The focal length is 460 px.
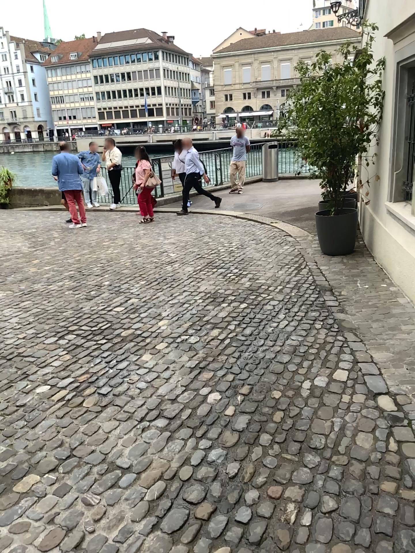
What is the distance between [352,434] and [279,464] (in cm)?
48

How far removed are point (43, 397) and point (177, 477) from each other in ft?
3.94

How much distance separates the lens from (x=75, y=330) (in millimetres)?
3996

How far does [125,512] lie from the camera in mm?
2018

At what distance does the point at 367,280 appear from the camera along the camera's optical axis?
193 inches

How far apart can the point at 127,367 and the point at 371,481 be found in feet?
5.92

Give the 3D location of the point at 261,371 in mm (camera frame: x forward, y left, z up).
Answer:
(3180, -380, -700)

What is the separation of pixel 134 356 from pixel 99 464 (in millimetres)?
1197

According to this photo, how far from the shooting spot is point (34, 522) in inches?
78.0

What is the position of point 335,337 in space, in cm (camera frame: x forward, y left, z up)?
(366, -102, -53)

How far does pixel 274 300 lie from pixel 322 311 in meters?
0.50

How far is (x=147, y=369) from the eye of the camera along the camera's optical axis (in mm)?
3266

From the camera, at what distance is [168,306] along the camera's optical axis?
443 centimetres

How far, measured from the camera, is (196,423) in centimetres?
263

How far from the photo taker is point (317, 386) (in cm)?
295

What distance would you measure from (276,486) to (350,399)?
2.91 feet

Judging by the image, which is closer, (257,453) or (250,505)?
(250,505)

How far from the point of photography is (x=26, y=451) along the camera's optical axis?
2445 mm

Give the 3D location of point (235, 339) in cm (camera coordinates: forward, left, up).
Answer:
(369, -23, -55)
